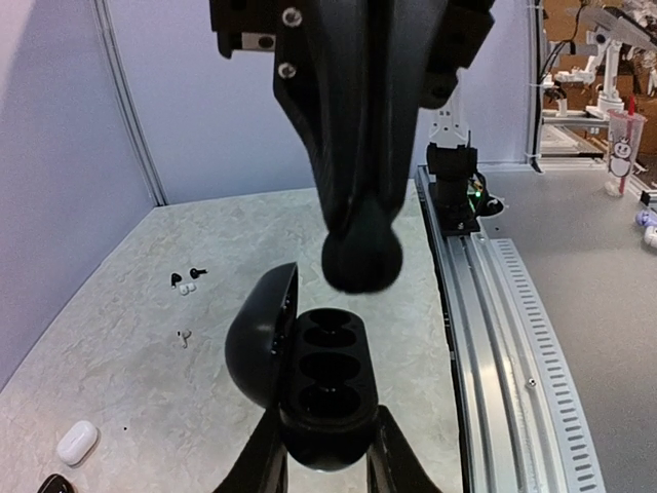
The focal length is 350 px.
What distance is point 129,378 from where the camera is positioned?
1.334 ft

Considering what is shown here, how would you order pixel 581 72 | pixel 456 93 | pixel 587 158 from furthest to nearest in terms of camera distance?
pixel 581 72
pixel 587 158
pixel 456 93

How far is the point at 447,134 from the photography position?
51.4cm

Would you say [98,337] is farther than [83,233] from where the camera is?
No

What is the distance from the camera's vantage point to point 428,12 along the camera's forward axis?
71 millimetres

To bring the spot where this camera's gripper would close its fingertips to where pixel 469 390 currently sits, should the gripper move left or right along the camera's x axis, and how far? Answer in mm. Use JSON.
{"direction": "right", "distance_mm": 152}

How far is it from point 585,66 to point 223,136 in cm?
125.1

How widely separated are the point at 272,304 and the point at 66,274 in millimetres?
754

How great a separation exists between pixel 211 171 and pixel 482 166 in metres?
0.700

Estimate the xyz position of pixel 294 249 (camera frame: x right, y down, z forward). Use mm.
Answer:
(-56, 12, 612)

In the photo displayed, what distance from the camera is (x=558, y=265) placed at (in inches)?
17.83

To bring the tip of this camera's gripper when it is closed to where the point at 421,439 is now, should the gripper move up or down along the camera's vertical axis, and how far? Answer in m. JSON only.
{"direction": "down", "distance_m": 0.138}

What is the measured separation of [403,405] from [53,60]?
0.923m

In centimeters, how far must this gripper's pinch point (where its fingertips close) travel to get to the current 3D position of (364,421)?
2.6

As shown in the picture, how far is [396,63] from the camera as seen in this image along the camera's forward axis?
0.225 ft

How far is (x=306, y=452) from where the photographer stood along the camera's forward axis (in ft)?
0.228

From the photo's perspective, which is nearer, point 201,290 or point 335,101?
point 335,101

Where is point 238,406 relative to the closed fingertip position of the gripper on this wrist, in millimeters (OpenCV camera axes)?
(-99, 133, 266)

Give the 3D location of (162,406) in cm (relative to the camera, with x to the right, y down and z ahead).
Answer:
(-20.0, 20.1, 36.5)

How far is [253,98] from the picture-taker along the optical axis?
0.773 metres

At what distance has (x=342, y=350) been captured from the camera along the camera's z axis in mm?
96

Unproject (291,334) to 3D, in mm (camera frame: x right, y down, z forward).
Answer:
(-10, 26, 98)

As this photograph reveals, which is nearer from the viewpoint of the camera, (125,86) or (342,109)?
(342,109)

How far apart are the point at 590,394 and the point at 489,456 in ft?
0.450

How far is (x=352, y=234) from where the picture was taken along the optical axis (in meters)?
0.069

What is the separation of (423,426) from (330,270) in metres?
0.307

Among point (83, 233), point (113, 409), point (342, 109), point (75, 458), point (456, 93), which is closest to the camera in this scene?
point (342, 109)
